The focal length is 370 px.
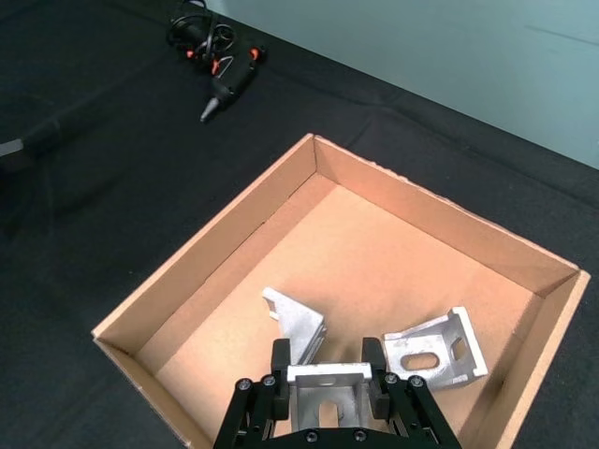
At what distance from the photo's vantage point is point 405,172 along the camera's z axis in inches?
11.98

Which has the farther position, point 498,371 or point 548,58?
point 548,58

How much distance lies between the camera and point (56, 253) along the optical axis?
288 millimetres

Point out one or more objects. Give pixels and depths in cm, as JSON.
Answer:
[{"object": "angle iron", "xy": [326, 386], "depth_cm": 14.9}, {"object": "box", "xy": [234, 248], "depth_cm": 27.0}]

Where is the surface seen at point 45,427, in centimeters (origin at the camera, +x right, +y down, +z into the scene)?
(-15.1, 12.0, 21.8)

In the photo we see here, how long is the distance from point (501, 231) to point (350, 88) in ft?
0.701

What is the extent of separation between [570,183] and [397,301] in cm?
17.1

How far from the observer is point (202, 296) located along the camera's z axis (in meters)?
0.256

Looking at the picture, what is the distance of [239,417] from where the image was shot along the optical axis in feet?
0.395

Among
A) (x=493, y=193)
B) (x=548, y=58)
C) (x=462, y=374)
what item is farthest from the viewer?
(x=548, y=58)

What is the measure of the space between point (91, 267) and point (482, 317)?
0.279m

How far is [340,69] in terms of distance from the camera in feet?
1.267

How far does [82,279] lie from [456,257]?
272 millimetres

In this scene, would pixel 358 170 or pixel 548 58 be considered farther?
pixel 548 58

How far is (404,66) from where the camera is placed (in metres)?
0.658

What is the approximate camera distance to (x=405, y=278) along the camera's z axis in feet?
0.823

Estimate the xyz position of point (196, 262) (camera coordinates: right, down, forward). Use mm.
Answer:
(-68, 24, 245)

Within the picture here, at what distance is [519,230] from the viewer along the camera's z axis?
0.872 ft
